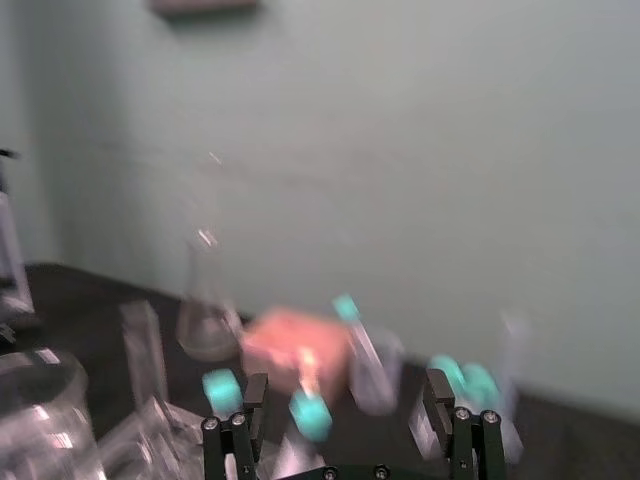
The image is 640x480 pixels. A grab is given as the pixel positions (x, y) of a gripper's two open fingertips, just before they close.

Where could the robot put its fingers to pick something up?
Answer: [[276, 439], [343, 442]]

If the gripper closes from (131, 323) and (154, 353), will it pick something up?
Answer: Yes

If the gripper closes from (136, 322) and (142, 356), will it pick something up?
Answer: Yes

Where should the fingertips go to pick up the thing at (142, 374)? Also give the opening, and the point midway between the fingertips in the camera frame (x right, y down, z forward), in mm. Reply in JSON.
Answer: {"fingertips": [[116, 343], [166, 332]], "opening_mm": 48, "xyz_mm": [-186, 98, 404]}

